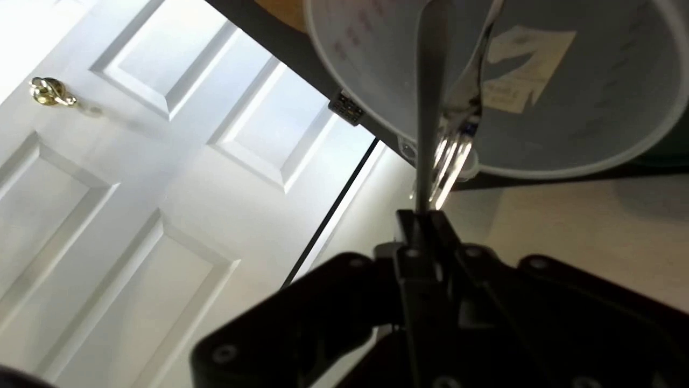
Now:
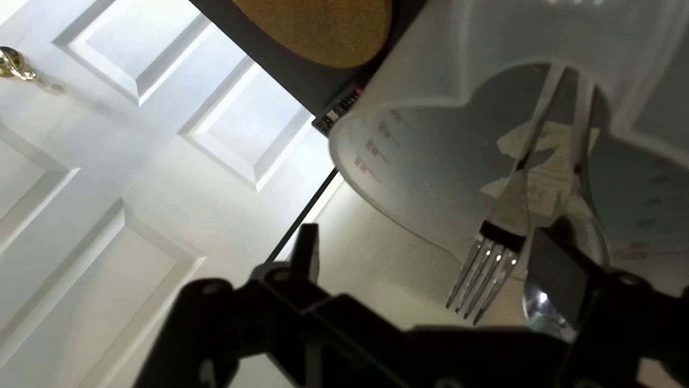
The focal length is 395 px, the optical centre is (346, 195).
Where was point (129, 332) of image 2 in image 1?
[173, 336]
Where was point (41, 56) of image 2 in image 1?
[80, 83]
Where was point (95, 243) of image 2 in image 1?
[137, 253]
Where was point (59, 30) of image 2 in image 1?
[94, 58]
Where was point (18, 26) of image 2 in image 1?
[59, 58]
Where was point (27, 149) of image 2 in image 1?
[72, 169]
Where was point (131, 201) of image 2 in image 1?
[167, 211]
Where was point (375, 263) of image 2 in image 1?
hidden
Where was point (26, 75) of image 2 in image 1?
[67, 101]
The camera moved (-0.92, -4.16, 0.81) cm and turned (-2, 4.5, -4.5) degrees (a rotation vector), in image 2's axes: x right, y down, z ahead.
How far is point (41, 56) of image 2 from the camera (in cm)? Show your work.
In image 1: (80, 83)
Lens distortion: small
With the camera's turn undone = (80, 83) rotated by (2, -4.5, 4.5) degrees = (40, 38)
Parallax in y = 38 - 56 = -18 px
Pixels from centre = 38 - 195 = -157 px
Depth = (focal length * move down - pixels from centre * move ahead) / parallax = (395 * (-4.16) - (-157) * 0.81) / (-18) = (-1643.2 - (-127.17)) / (-18) = -1516.03 / (-18) = 84.2 cm
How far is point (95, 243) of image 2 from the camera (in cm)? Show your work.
In image 1: (137, 253)
Lens distortion: small
With the camera's turn undone = (137, 253) rotated by (2, -4.5, 4.5) degrees = (93, 223)
Parallax in y = 223 - 243 = -20 px
Pixels from centre = 223 - 195 = 28 px
Depth = (focal length * move down - pixels from centre * move ahead) / parallax = (395 * (-4.16) - 28 * 0.81) / (-20) = (-1643.2 - 22.68) / (-20) = -1665.88 / (-20) = 83.3 cm
